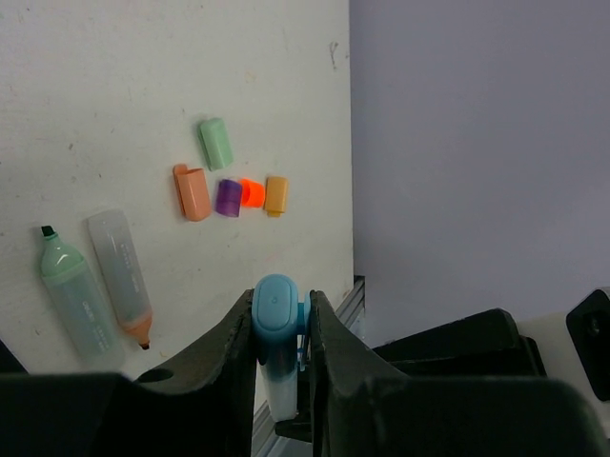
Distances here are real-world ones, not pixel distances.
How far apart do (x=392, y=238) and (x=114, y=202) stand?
24.05 inches

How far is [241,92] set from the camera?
36.7 centimetres

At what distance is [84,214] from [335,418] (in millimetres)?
219

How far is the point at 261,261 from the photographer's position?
42.3cm

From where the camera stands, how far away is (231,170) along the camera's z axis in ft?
1.173

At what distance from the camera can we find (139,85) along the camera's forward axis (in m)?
0.254

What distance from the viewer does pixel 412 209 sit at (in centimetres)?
74.4

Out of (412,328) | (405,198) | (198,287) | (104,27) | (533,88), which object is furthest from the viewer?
(412,328)

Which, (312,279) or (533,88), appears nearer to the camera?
(312,279)

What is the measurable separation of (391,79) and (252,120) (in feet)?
1.368

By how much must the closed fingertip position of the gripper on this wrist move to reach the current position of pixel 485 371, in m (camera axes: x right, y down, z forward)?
(0.098, 0.048, 0.041)

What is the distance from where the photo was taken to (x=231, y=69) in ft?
1.142

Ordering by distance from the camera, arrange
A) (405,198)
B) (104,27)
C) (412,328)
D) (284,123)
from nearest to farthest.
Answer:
(104,27) < (284,123) < (405,198) < (412,328)

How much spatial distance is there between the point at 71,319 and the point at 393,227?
2.097 ft

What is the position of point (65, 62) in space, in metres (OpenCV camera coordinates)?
(-0.138, -0.095, 0.207)

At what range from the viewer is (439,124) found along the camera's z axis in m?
0.687

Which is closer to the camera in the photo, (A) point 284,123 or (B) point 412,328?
(A) point 284,123

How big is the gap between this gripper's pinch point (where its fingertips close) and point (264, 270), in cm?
28.6

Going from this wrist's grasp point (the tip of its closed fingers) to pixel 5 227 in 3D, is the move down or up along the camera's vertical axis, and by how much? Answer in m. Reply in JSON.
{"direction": "up", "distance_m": 0.027}

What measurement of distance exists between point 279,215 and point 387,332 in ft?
1.696

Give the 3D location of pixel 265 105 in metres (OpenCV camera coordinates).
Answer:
(-0.050, -0.140, 0.410)

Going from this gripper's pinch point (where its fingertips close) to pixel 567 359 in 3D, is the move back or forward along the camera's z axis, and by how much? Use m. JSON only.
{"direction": "forward", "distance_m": 0.030}

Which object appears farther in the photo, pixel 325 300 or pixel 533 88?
pixel 533 88

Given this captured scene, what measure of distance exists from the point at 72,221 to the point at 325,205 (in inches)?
16.40

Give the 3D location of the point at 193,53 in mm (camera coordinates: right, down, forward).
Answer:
(-95, -145, 300)

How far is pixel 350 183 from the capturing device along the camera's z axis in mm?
714

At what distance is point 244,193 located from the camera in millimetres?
369
